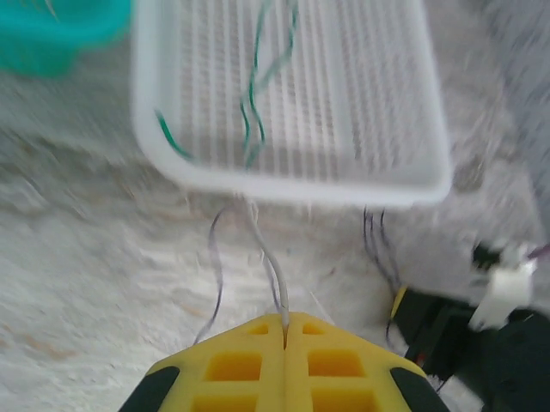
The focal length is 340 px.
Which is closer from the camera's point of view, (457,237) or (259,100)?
(259,100)

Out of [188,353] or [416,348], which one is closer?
[188,353]

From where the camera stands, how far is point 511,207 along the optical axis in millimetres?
536

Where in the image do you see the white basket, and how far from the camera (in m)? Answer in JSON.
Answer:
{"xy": [301, 184], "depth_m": 0.214}

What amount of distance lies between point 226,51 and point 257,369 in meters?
0.321

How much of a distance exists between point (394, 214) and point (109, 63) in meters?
0.330

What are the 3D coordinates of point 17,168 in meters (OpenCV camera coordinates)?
(-0.181, -0.026, 0.231)

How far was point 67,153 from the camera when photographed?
0.814ft

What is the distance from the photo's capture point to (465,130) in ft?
1.705

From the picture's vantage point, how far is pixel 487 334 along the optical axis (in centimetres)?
26.1

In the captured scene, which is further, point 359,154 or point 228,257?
point 359,154

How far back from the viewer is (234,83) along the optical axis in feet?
1.066

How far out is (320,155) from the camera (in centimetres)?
35.7

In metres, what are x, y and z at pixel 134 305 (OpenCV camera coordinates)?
(-0.107, 0.073, 0.247)

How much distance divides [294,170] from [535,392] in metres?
0.241

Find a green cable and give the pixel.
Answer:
(250, 106)

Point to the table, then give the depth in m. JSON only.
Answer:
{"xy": [94, 258], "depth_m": 0.242}

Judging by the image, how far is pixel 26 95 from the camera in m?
0.243

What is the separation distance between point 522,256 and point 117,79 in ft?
1.191

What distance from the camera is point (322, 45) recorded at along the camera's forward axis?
0.396 m

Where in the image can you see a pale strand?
(273, 263)
